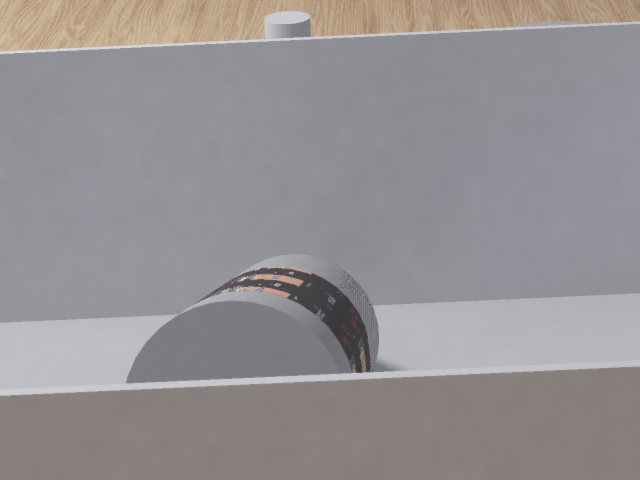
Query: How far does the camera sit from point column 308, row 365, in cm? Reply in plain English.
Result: About 63.2 centimeters from the camera.
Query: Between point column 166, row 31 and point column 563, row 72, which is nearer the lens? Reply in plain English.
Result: Point column 563, row 72 is in front.
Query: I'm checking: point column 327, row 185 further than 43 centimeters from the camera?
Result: yes
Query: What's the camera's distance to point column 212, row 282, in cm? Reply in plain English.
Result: About 98.4 centimeters.
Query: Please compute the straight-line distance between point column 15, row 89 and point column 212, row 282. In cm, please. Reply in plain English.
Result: Close to 16.2 centimeters.
